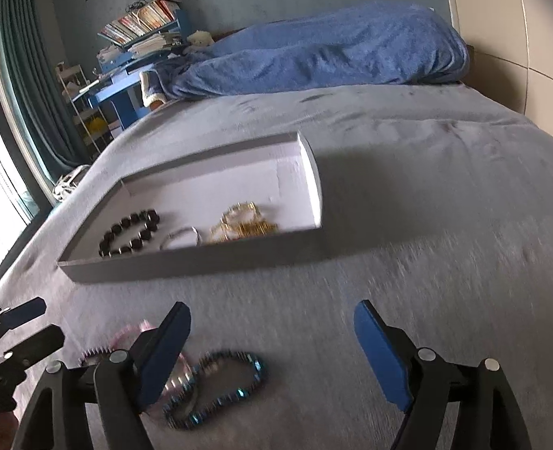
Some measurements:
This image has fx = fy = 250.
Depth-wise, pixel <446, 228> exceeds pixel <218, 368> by 50 millimeters.
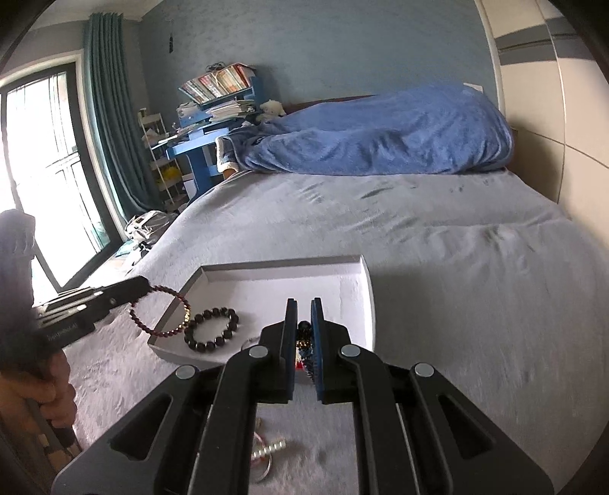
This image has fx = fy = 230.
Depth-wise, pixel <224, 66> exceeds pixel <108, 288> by 1253 millimeters.
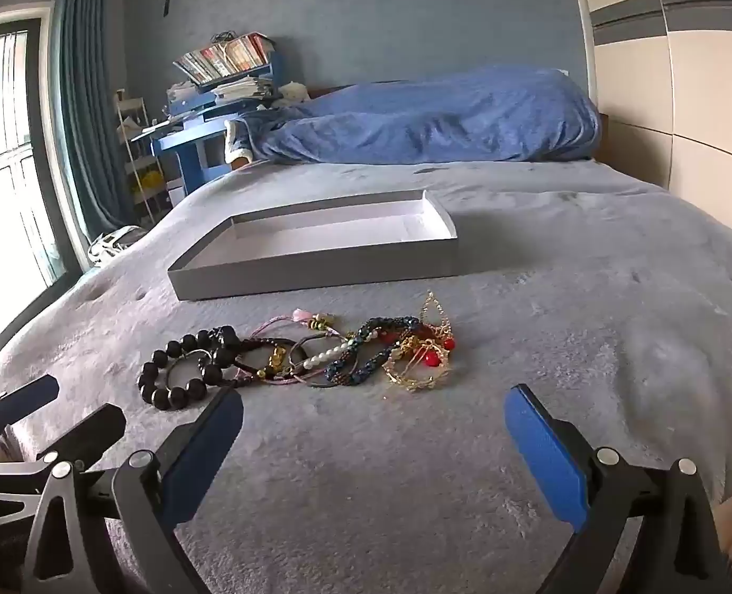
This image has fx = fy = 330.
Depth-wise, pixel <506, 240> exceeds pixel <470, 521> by 244 millimeters.
